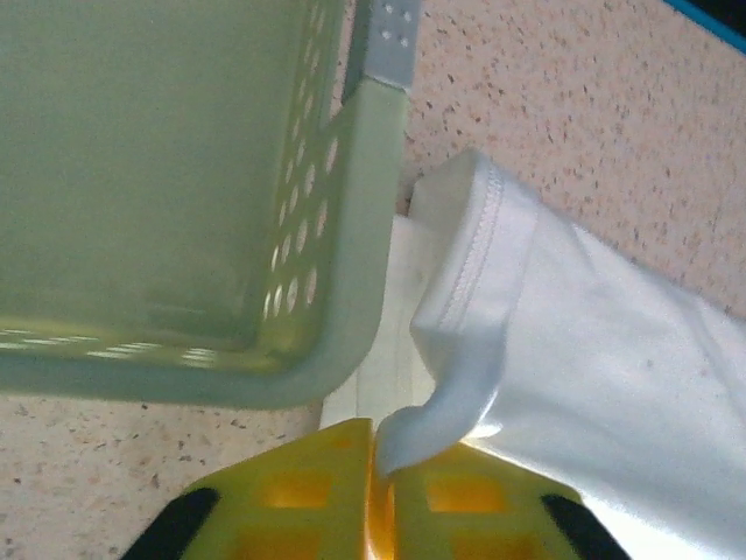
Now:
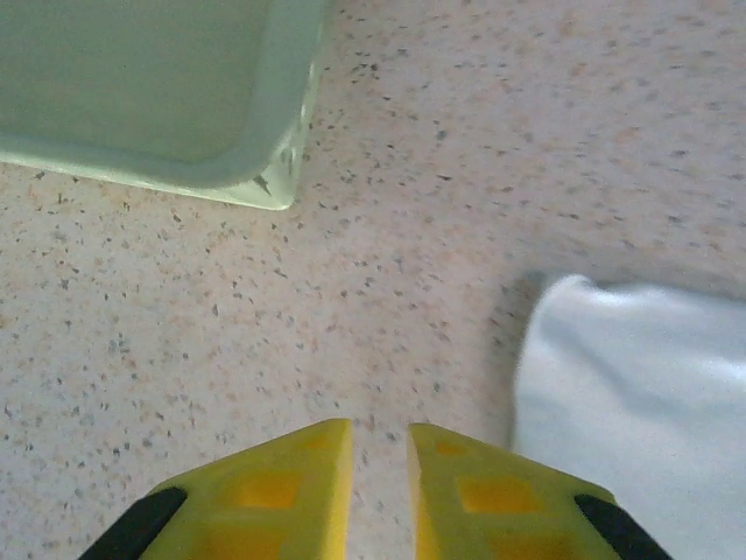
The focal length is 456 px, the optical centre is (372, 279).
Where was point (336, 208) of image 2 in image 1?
hidden
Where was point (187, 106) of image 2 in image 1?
[115, 233]
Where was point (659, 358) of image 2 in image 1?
[587, 459]
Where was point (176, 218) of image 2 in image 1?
hidden
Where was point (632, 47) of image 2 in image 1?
[539, 191]
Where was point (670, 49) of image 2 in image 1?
[565, 195]
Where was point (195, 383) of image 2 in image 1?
out of view
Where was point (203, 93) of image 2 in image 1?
[137, 218]
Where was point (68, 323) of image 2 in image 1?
out of view
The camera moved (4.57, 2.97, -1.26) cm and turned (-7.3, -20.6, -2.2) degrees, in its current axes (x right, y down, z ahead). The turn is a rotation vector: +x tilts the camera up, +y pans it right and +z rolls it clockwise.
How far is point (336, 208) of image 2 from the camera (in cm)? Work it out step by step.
In image 1: hidden, so can't triangulate
Estimated depth ≈ 17.4 cm
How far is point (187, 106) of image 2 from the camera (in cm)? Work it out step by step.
In image 1: (115, 233)
Lens distortion: small
Corrected for the turn = (115, 233) rotated by (7.3, 20.6, 2.2) degrees = (301, 176)
Shift in x = 301 − 187 = 114 px
Pixels from centre = 301 − 372 = -71 px
Depth = (focal length × move right − pixels from centre × move ahead) ÷ shift = (456 × 4.57 − (-71) × (-1.26)) ÷ 114 = (2083.92 − 89.46) ÷ 114 = 1994.46 ÷ 114 = 17.5 cm
